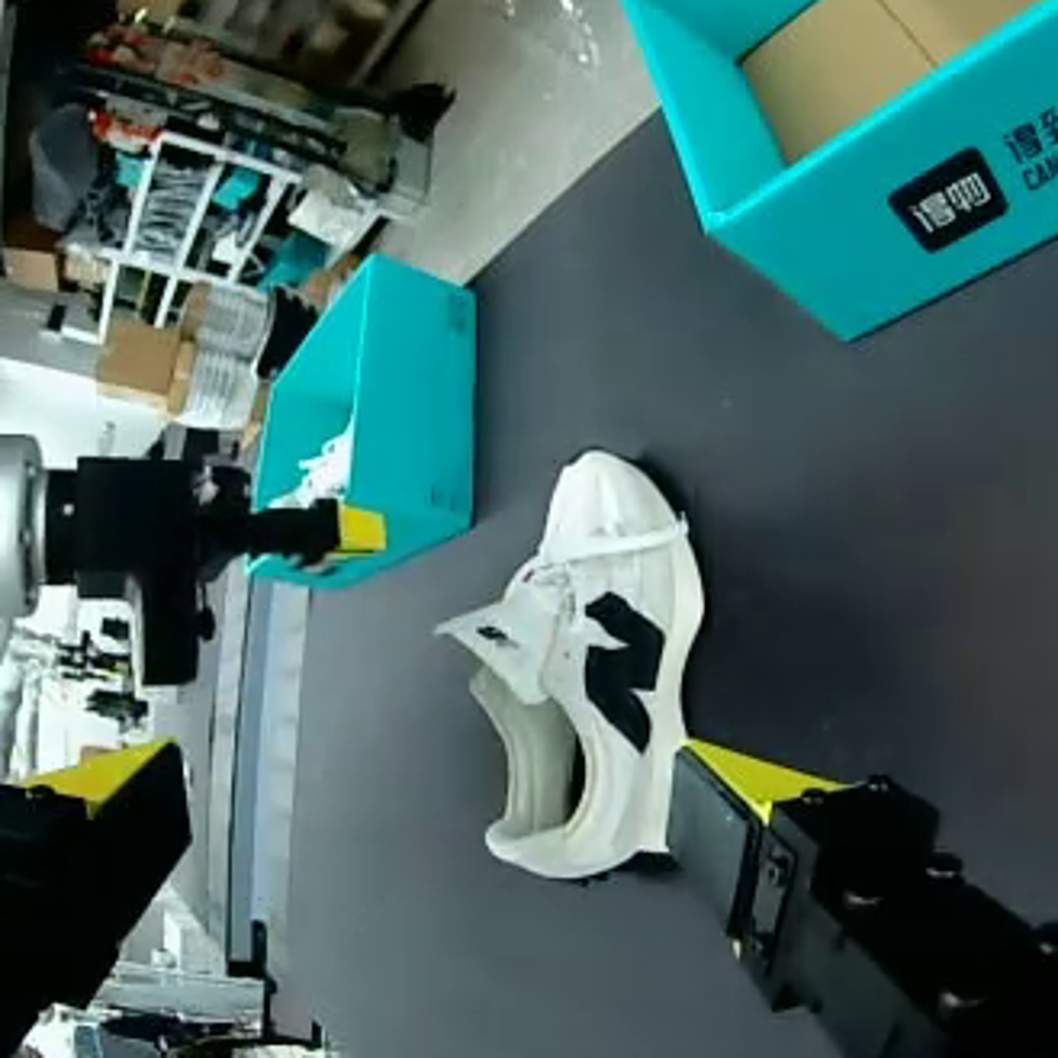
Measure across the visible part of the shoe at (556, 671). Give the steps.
Real size ≈ 14.4 cm
Opposite edges: (471, 691), (691, 642)
Apparent size = √((691 − 471)² + (691 − 642)²) = 225 px
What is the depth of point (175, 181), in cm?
318.4
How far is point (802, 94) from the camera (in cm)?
37.9
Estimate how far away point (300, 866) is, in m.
0.898
